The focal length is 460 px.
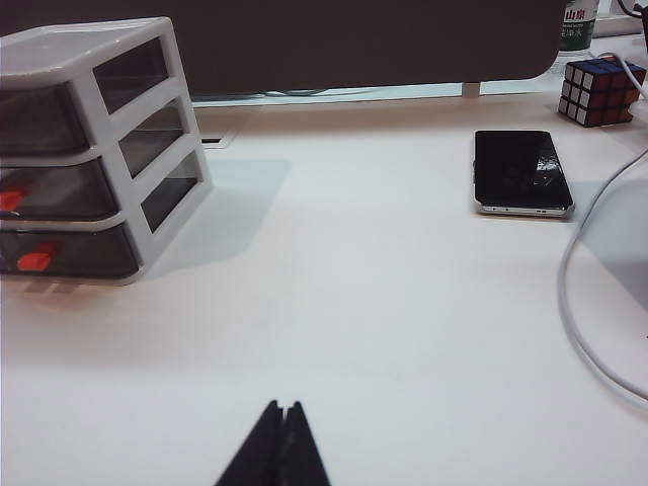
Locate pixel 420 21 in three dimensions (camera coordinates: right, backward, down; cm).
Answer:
(11.4, -58.1, -27.6)

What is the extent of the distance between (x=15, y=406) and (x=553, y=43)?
658mm

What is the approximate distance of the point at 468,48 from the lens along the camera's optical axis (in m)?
0.59

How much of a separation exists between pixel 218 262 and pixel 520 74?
0.48 metres

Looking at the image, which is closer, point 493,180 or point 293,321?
point 293,321

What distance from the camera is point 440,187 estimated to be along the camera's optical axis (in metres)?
0.44

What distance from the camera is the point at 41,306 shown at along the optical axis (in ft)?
1.12

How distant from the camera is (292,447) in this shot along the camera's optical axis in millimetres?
85

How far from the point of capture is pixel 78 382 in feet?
0.92

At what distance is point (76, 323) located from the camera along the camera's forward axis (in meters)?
0.32

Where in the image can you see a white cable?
(564, 295)

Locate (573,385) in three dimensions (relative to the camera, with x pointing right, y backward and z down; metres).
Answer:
(0.132, -0.251, 0.078)

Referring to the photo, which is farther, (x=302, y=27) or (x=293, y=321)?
(x=302, y=27)

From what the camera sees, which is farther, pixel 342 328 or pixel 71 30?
pixel 71 30

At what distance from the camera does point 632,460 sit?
0.21 meters

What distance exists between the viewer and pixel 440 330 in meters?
0.29

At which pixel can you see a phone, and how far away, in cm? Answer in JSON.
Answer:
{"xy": [521, 172], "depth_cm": 43.3}

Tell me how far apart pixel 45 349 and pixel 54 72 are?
17.5 centimetres

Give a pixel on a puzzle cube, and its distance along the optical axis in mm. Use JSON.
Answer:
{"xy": [598, 89], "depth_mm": 505}

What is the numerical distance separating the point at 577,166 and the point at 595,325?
0.737 ft
